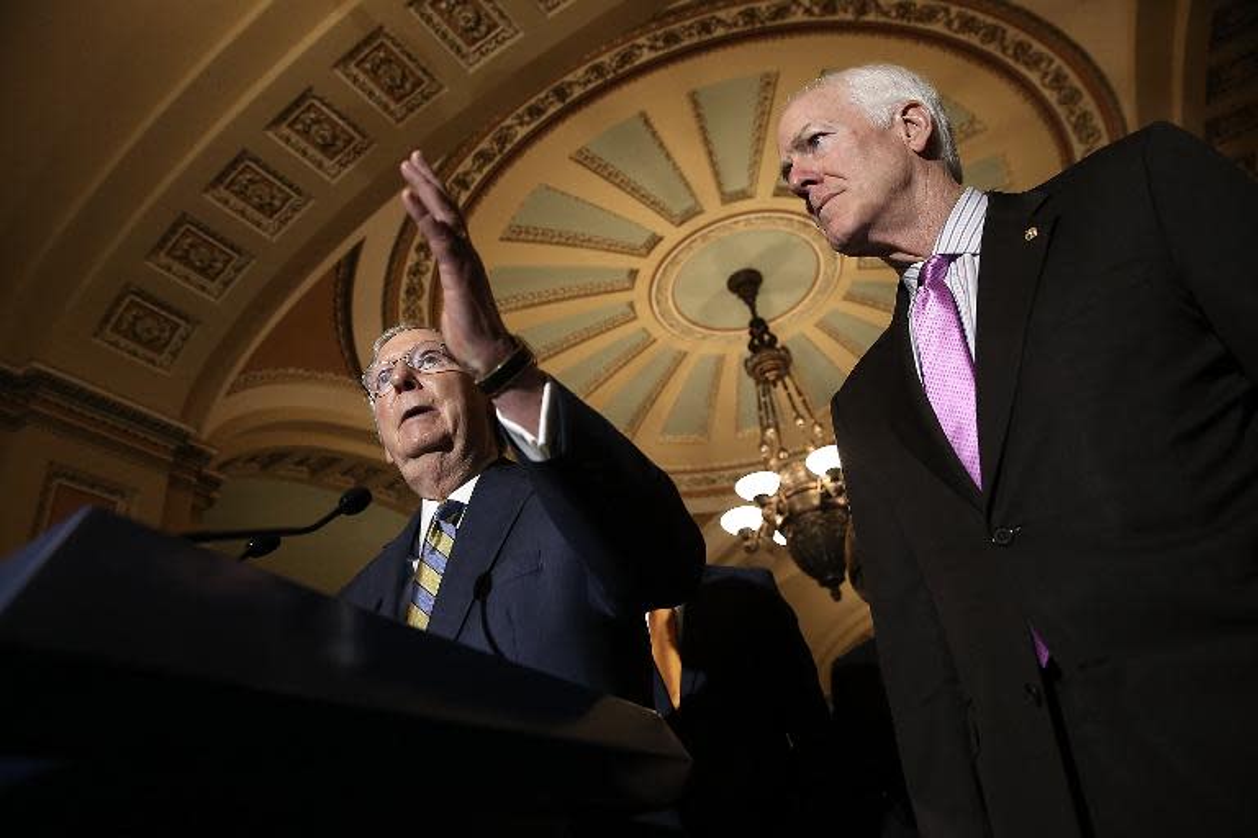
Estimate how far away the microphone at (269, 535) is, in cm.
106.7
